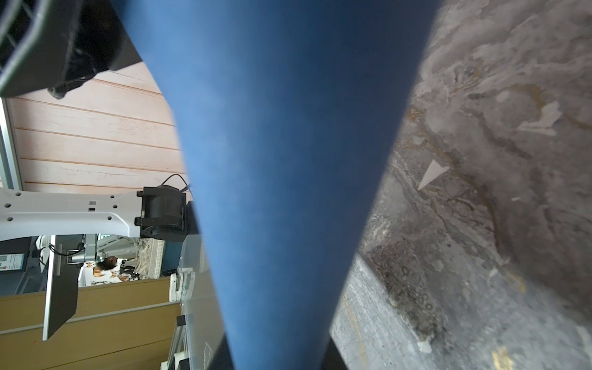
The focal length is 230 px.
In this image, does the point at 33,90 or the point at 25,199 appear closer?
the point at 33,90

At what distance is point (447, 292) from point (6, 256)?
1.149 metres

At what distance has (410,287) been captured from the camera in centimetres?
15.4

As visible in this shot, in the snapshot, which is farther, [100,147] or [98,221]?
[100,147]

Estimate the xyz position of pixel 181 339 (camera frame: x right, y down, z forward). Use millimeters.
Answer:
(-383, 481, 759)

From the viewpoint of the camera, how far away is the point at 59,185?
605 millimetres

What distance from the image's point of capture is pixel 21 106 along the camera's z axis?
1.570 feet

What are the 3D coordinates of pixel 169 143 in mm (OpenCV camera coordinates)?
(-384, -116, 673)

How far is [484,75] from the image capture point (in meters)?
0.127

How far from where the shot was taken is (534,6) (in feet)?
0.372

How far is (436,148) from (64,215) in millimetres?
436

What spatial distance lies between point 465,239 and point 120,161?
2.607ft

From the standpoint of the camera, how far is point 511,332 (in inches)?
4.56

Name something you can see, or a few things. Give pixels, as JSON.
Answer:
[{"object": "sheet", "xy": [282, 156]}]

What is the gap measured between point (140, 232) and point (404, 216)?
38.1 cm

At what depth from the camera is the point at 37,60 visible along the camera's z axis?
6.7cm

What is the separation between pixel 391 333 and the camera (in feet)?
0.536

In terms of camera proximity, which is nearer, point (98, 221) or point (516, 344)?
point (516, 344)
